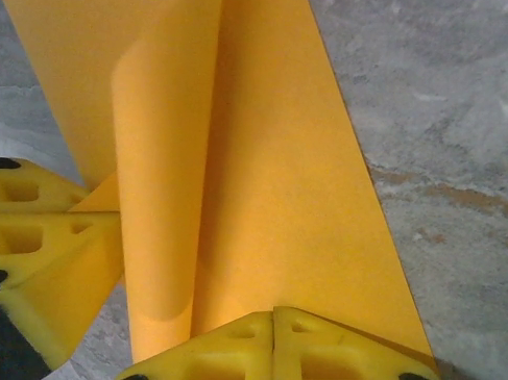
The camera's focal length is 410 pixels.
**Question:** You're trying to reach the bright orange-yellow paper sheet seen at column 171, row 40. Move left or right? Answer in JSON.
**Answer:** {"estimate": "left"}

